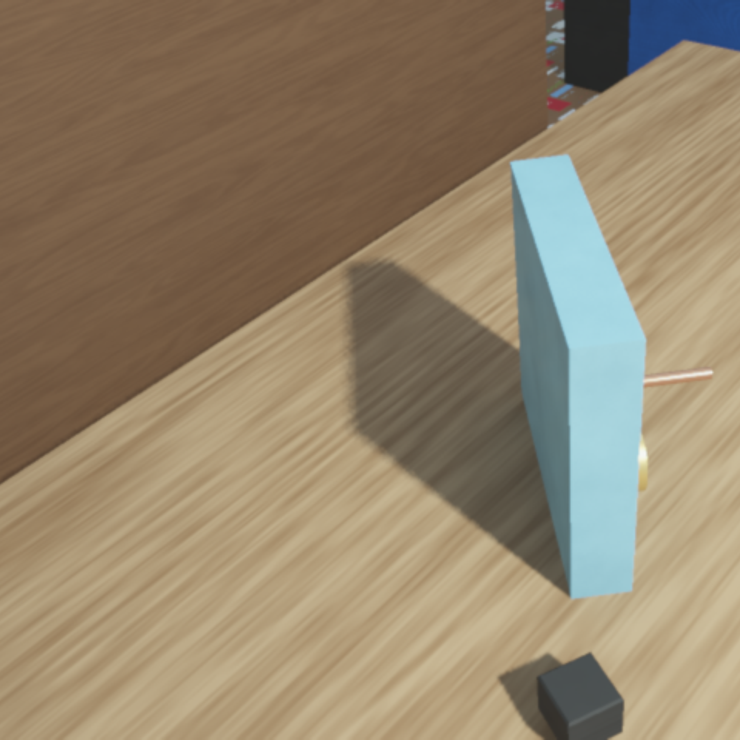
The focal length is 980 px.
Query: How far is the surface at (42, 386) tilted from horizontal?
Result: around 90°
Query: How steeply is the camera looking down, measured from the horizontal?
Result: around 39°
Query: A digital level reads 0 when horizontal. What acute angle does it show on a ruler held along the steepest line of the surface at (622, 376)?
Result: around 90°
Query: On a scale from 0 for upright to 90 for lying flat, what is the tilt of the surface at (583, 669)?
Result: around 90°
